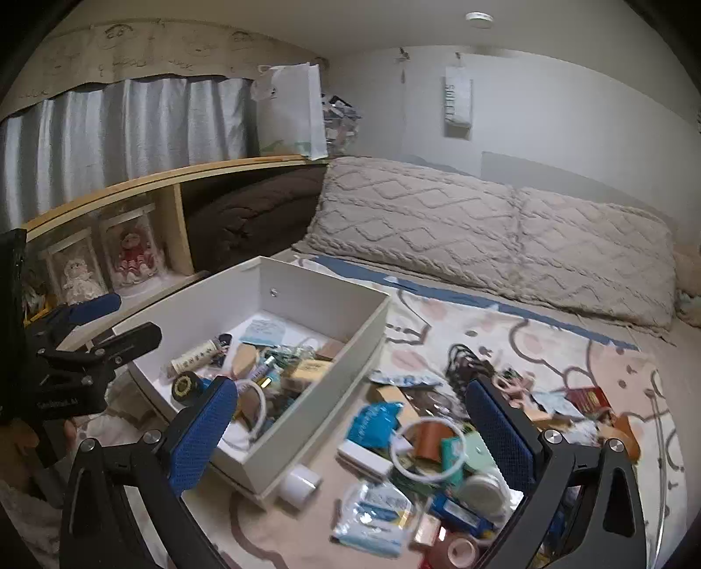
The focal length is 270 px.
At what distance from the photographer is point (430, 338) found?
476 millimetres

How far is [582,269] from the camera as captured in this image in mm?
568

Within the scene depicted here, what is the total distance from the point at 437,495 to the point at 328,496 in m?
0.112

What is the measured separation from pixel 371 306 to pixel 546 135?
1159 mm

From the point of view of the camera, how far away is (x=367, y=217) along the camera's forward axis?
79.1 cm

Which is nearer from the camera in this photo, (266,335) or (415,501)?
(415,501)

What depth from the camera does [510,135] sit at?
34.56 inches

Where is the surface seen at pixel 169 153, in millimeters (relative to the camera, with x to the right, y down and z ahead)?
(-628, -508, 666)

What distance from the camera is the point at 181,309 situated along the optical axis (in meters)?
0.346

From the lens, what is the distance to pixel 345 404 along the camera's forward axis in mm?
309

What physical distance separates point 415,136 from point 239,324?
1.167 m

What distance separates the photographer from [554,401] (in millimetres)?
294

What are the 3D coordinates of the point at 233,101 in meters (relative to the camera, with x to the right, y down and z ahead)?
(-0.474, -0.792, 0.776)

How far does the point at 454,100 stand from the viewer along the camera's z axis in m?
0.849

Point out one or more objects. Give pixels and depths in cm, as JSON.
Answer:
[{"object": "brown roll", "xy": [432, 440], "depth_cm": 24.9}, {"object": "white tape roll", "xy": [300, 484], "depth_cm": 20.7}, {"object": "box", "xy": [324, 385], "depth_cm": 24.7}, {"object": "blue packet", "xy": [373, 423], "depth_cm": 28.7}]

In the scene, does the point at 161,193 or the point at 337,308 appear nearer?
the point at 337,308

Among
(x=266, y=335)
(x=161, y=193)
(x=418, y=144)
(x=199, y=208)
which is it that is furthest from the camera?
(x=418, y=144)

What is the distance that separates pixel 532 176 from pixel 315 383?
1239 millimetres
